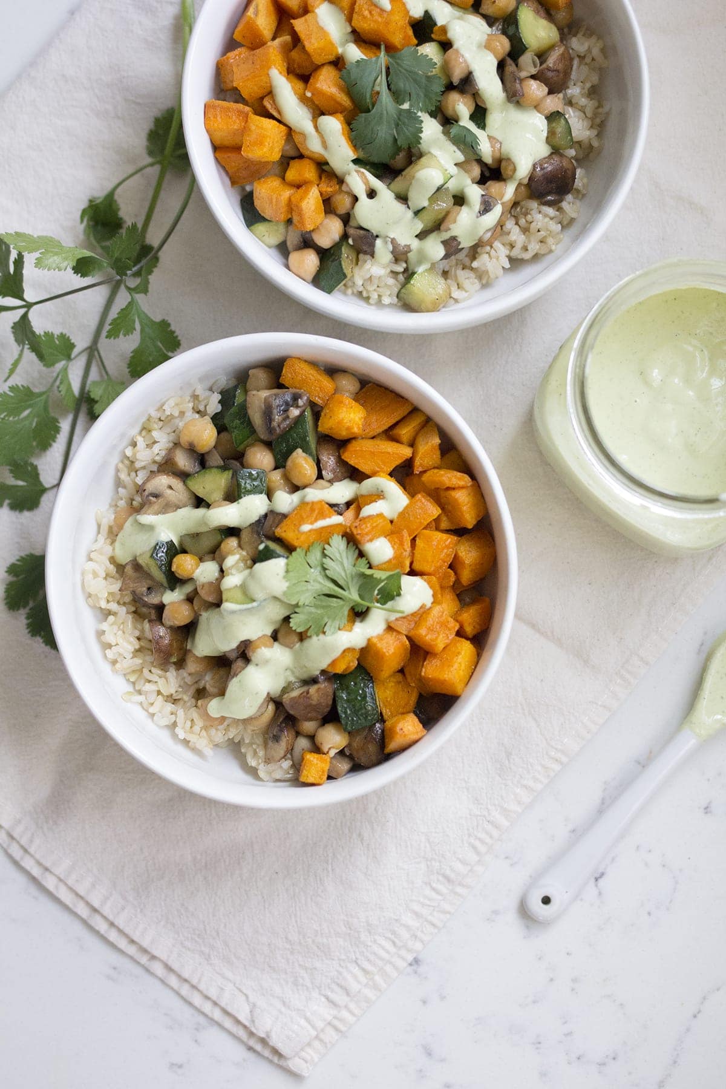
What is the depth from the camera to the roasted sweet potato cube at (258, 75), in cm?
70.5
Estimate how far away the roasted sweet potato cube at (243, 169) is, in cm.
71.4
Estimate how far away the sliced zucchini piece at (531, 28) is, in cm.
70.9
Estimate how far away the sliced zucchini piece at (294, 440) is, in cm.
69.9
